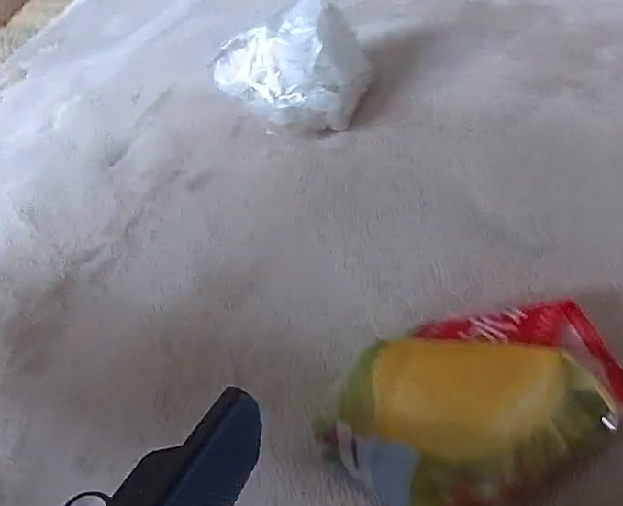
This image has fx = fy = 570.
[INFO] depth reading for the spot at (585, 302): 13.6 centimetres
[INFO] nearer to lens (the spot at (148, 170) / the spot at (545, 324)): The spot at (545, 324)
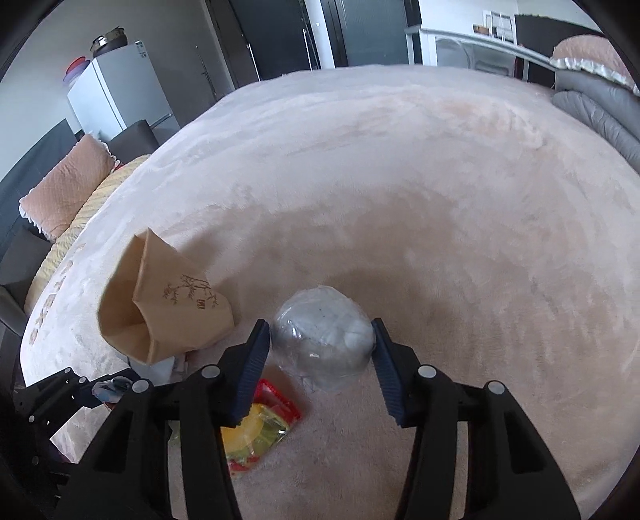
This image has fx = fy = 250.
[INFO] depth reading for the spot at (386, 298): 15.4 centimetres
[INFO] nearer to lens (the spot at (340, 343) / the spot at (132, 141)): The spot at (340, 343)
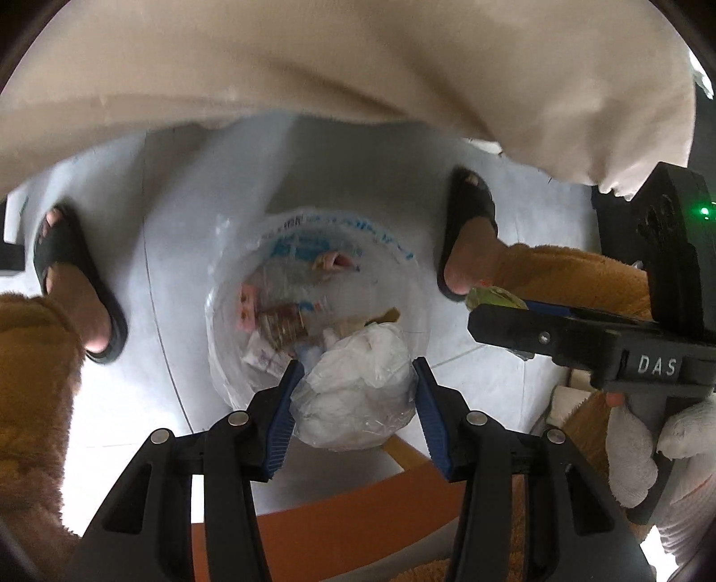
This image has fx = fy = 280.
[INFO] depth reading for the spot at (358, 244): 33.9 centimetres
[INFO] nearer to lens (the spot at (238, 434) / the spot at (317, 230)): The spot at (238, 434)
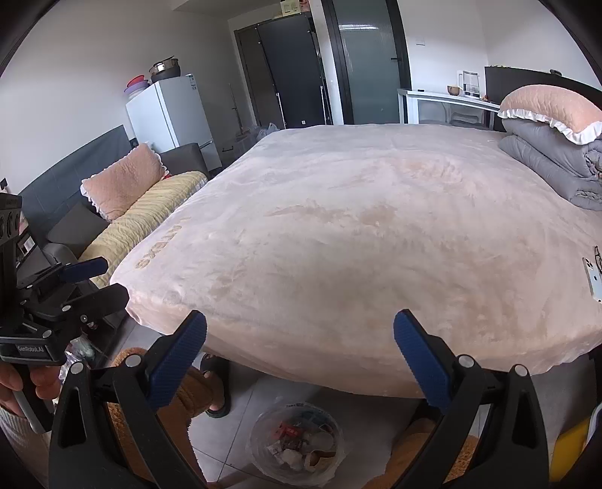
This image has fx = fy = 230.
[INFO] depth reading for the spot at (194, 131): 169.4 centimetres
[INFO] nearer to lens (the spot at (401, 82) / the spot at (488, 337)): The spot at (488, 337)
